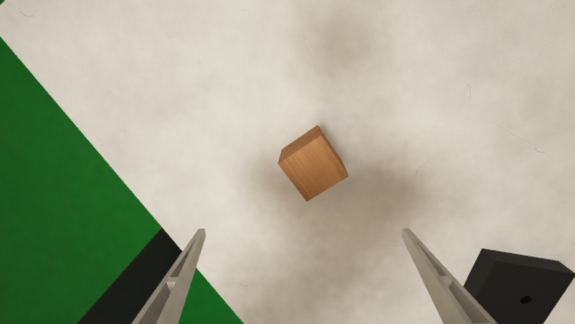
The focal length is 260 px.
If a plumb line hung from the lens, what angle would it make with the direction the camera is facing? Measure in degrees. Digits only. 20
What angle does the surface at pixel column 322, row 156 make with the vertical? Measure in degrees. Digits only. 90
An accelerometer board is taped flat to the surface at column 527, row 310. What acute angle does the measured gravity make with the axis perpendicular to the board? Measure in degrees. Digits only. 0
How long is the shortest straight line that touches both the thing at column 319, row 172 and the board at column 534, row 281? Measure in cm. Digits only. 16.6
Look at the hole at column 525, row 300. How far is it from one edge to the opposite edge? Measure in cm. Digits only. 1.0
